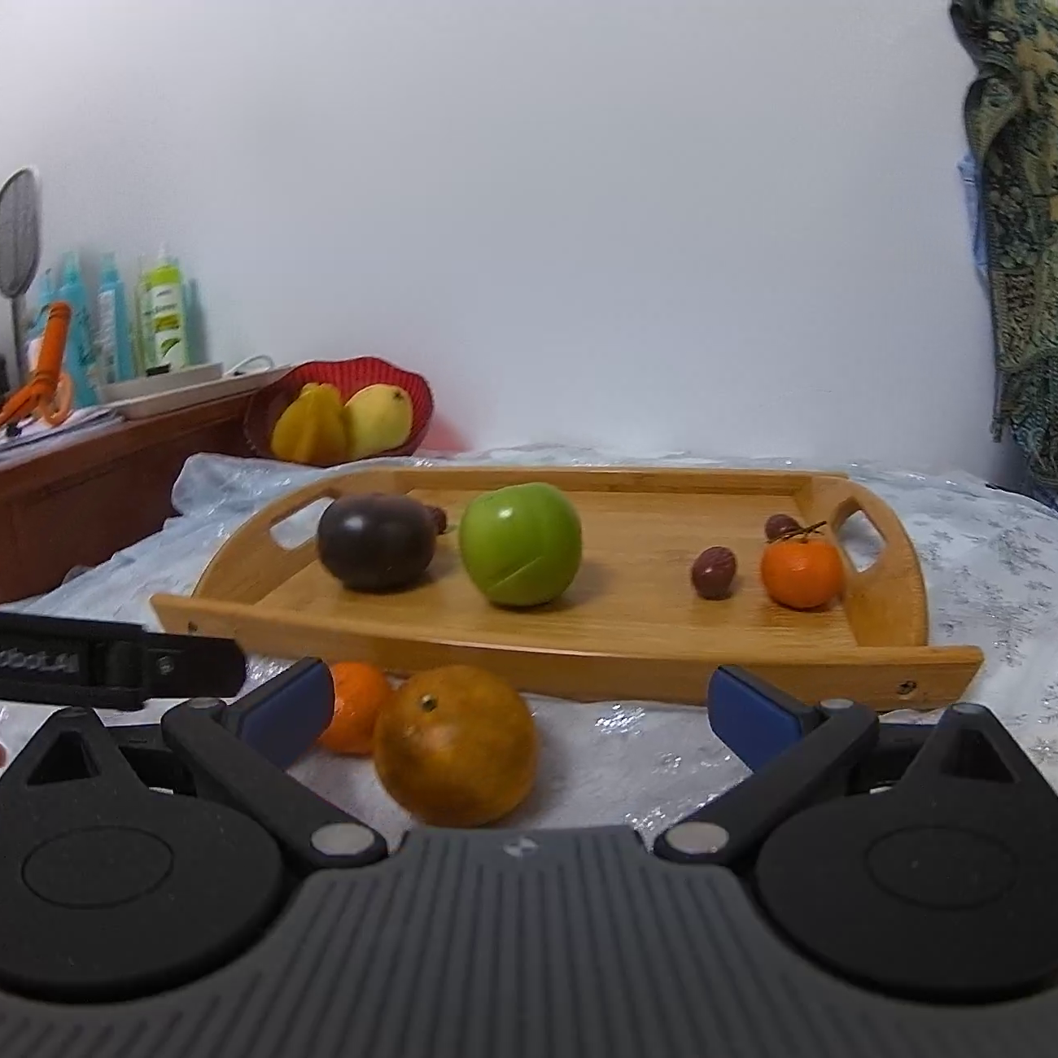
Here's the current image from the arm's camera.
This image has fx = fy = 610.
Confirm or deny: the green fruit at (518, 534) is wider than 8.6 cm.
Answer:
nope
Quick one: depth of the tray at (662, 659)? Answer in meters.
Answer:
0.208 m
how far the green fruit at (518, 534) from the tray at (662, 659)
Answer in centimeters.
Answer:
8.9 cm
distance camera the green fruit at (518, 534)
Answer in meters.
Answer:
0.266 m
